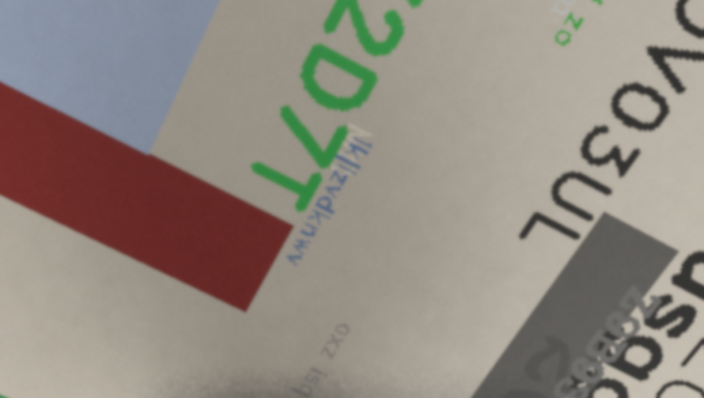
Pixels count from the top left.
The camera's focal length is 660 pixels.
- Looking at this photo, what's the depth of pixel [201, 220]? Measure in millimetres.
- The depth is 98 mm.
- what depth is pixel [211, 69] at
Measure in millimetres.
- Approximately 91 mm.
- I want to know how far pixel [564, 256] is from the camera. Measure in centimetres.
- It's roughly 10.3 cm from the lens.
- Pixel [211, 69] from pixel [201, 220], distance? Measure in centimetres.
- Roughly 2.3 cm in a straight line.
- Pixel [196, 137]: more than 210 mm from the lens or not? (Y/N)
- N
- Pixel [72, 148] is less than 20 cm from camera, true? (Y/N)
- Y
